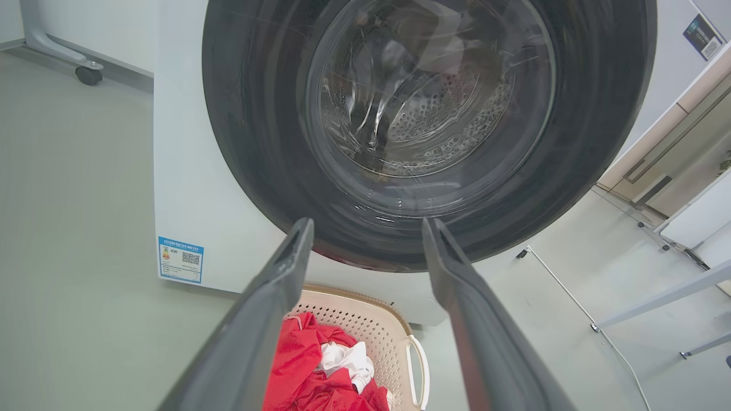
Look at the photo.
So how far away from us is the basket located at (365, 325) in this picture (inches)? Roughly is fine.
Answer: 21 inches.
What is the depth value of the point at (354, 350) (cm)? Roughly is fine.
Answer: 50 centimeters.
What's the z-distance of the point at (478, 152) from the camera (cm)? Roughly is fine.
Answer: 41 centimeters.
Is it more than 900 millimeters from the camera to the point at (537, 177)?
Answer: No.
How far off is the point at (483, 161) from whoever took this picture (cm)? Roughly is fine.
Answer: 41 centimeters.
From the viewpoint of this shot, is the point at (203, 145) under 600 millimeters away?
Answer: Yes.
